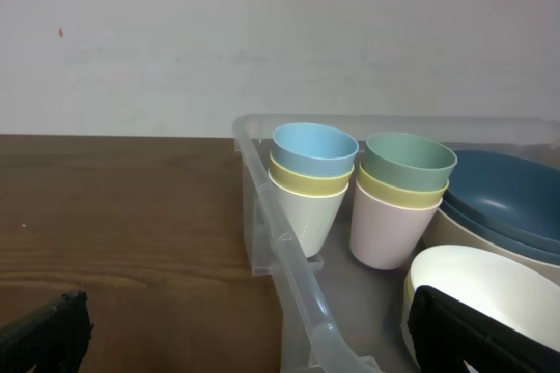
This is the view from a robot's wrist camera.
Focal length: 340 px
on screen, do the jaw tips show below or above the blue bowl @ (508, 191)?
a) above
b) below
b)
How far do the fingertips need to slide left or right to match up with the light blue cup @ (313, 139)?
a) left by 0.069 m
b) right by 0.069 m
b)
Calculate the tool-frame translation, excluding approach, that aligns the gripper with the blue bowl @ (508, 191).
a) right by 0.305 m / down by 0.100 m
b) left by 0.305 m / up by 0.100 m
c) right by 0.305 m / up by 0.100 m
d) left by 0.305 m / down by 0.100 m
a)
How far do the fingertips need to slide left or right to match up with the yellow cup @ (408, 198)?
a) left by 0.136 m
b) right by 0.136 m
b)
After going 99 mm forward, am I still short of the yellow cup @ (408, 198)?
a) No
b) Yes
b)
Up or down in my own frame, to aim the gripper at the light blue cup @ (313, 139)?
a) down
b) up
a)
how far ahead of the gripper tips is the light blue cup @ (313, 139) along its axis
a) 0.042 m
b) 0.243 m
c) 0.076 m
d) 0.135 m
b)
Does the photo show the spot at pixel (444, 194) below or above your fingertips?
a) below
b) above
b)
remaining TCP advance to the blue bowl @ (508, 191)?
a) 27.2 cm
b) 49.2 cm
a)
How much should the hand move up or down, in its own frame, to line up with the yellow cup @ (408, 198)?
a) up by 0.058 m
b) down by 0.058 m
b)
